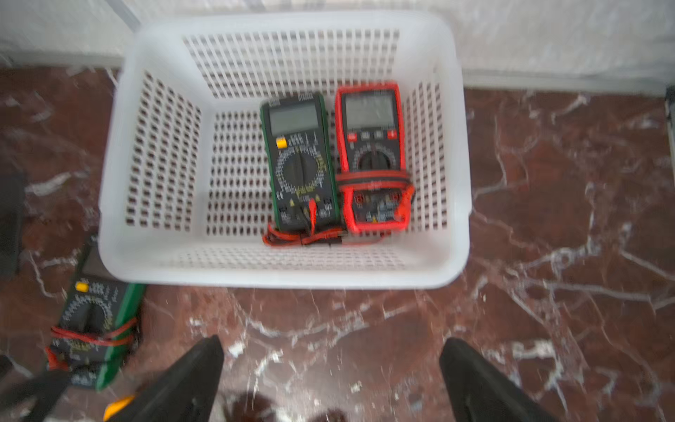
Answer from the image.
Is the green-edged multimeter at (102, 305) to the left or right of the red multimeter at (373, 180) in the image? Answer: Left.
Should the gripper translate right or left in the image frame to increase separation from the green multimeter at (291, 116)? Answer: Right.
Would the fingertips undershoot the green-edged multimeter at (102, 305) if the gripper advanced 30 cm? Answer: No.
